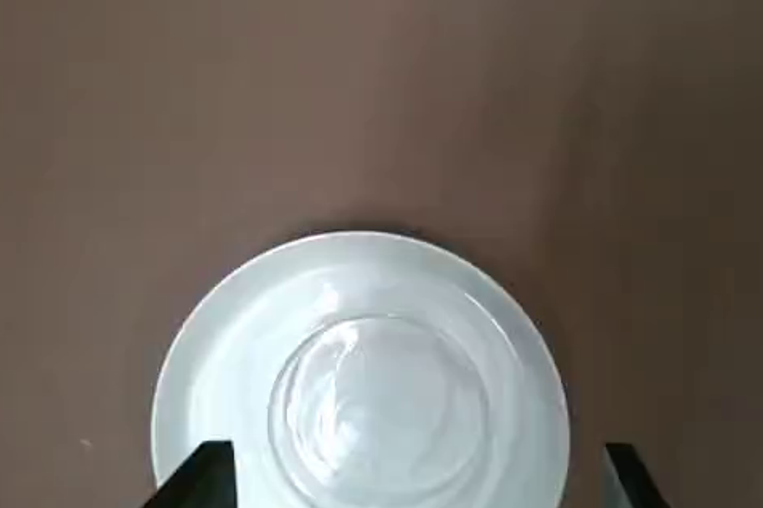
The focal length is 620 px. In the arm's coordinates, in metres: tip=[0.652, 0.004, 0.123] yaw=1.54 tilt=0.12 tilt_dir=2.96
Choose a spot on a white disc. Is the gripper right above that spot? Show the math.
White disc: pixel (382, 387)
Going straight down, the gripper lands at: (436, 361)
Error right in the picture ≈ -0.024 m
Error up in the picture ≈ -0.012 m
Picture right, in the arm's axes = (cos(yaw), sin(yaw)) = (cos(1.54), sin(1.54)) = (0.031, 1.000)
Picture up, in the arm's axes = (-sin(yaw), cos(yaw)) = (-1.000, 0.031)
Move = error right · picture right + error up · picture up = -0.024 · (0.031, 1.000) + (-0.012) · (-1.000, 0.031) = (0.011, -0.024) m
New position = tip + move = (0.652, 0.004) + (0.011, -0.024) = (0.663, -0.020) m
Distance to move = √(0.011² + (-0.024)²) = 0.026 m
Lined up (within 0.02 m)? 0.026 ≥ 0.02, so no
